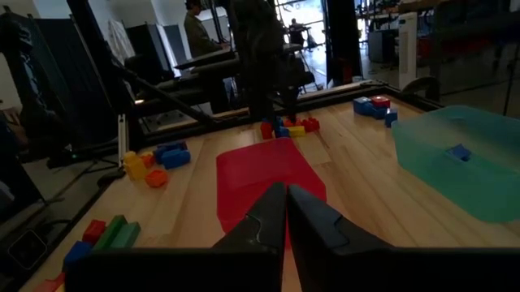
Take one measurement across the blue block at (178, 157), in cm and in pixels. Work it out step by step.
Actual span: about 6.2 cm
Edges: (162, 162), (190, 154)
Apparent span = sqrt((190 - 162)^2 + (162 - 154)^2) = 29 px
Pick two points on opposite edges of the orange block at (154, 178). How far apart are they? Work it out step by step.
Actual span: about 4.1 cm
Edges: (145, 178), (166, 178)
Apparent span = 166 - 145 = 21 px
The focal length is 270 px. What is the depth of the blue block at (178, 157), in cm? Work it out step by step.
Depth = focal length * actual span / apparent span = 270 * 6.2 / 29 = 57.7 cm
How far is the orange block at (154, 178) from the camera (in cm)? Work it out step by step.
Depth = focal length * actual span / apparent span = 270 * 4.1 / 21 = 52.7 cm
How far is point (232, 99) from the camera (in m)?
1.115
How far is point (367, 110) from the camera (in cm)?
62.6
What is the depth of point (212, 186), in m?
0.487
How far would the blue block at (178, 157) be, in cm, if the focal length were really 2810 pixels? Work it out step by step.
Depth = focal length * actual span / apparent span = 2810 * 6.2 / 29 = 600.8 cm
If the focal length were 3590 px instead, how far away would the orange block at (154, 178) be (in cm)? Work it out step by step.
Depth = focal length * actual span / apparent span = 3590 * 4.1 / 21 = 700.9 cm
